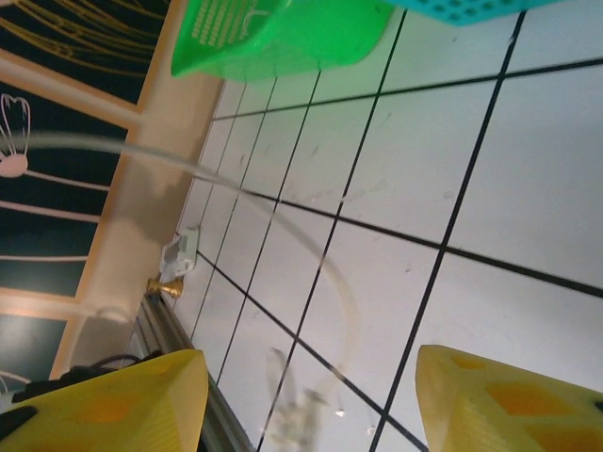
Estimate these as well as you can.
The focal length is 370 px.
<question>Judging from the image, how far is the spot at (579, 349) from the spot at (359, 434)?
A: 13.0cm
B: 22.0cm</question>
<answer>A</answer>
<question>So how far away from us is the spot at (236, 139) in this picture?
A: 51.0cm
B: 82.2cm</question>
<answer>A</answer>
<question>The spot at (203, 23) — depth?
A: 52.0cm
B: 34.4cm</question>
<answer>A</answer>
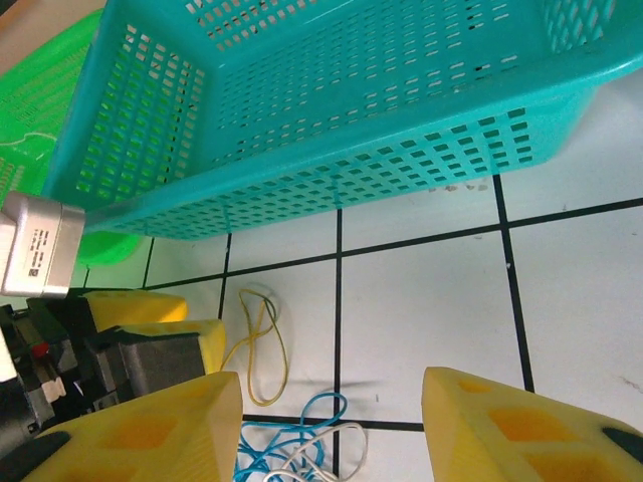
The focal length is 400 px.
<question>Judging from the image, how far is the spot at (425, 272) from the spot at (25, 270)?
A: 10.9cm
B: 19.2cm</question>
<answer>B</answer>
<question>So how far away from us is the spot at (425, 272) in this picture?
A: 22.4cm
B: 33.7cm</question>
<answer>A</answer>
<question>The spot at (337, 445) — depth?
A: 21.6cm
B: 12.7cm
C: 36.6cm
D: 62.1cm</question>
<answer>A</answer>
